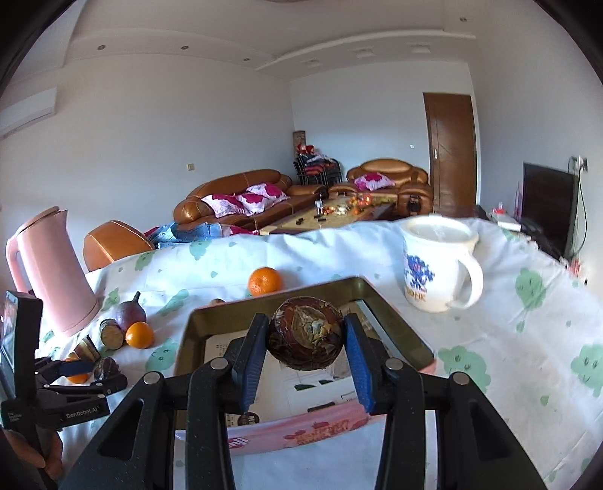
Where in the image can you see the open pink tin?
[279,298]

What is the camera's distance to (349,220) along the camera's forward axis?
1717 millimetres

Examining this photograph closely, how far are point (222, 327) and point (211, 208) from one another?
2.40 metres

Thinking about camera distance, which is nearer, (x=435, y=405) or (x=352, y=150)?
(x=435, y=405)

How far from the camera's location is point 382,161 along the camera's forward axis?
3477 millimetres

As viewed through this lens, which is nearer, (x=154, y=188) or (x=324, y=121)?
(x=154, y=188)

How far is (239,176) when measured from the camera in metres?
3.01

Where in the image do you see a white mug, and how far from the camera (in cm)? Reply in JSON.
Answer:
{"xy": [437, 260], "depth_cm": 21.5}

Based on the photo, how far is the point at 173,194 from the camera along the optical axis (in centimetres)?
242.8

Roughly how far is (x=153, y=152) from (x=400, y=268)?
9.477 ft

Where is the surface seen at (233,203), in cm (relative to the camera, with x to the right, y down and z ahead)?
(-77.5, -62.3, 242.7)

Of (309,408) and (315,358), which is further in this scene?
(309,408)

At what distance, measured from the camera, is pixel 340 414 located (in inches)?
4.80

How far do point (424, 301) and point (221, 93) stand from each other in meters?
3.77

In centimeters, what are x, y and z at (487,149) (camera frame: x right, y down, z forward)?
(289.8, -173.4, 247.2)

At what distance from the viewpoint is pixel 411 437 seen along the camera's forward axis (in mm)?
41

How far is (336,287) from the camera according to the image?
0.27m

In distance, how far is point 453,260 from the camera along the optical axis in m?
0.21

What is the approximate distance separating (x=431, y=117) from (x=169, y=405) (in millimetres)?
4505
